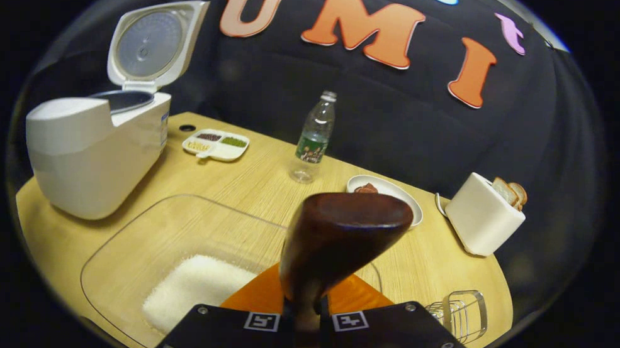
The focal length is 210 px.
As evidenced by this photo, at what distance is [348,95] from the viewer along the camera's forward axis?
0.599 metres

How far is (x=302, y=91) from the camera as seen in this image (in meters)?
0.633

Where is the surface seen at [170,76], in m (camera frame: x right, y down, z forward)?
(-0.302, -0.240, 0.308)

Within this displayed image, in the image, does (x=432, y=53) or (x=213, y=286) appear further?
(x=432, y=53)

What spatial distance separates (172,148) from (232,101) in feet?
1.305

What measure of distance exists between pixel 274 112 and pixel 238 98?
0.174m

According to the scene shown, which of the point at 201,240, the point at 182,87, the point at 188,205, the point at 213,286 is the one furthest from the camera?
the point at 182,87

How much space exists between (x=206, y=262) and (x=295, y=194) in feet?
0.779

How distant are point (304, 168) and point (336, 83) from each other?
366 mm

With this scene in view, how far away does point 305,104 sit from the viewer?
0.655 meters

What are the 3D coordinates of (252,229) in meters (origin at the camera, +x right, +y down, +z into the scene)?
(-0.087, 0.096, 0.286)

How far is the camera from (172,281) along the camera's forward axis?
0.525 feet

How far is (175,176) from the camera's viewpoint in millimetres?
339

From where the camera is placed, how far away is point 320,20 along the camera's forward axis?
0.477 metres

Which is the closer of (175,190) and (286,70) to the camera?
(175,190)

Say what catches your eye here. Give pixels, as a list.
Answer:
- clear plastic container [151,235]

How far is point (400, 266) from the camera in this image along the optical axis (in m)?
0.276

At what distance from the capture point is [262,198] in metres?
0.363
